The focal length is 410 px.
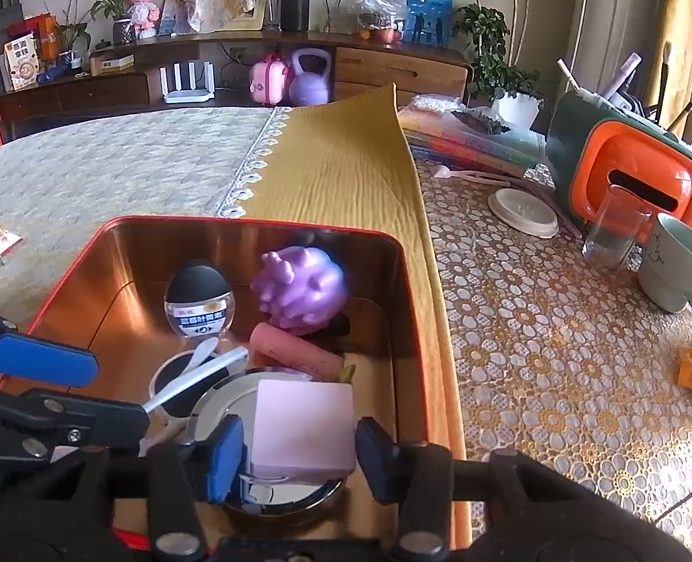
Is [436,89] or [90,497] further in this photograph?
[436,89]

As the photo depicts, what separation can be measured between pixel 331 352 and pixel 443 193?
270mm

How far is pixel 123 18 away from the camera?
1.499m

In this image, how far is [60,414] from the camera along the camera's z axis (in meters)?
0.098

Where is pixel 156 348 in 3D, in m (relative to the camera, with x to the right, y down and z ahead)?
(-0.114, 0.039, 0.229)

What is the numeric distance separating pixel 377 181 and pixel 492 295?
0.605 ft

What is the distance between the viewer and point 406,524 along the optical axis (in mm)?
59

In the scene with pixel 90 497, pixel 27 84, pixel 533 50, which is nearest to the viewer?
pixel 90 497

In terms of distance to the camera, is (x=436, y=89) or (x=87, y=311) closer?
(x=87, y=311)

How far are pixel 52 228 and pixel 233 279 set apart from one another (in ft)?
0.739

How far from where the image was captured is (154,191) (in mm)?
381

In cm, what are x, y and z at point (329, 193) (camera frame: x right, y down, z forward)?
(-1.5, -8.6, 40.0)

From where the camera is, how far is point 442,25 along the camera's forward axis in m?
1.536

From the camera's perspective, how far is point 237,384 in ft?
0.596

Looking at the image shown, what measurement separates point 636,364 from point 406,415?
0.230 m

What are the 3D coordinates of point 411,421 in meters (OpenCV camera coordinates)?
(0.030, 0.061, 0.174)

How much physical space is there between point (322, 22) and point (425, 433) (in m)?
1.962

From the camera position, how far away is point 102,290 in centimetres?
22.1

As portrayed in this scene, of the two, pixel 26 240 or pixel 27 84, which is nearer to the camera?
pixel 26 240

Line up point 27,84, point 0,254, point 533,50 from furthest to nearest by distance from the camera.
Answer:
point 27,84 > point 533,50 > point 0,254

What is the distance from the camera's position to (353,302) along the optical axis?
0.260 metres

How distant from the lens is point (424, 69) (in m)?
1.411

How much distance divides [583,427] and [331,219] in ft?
0.857
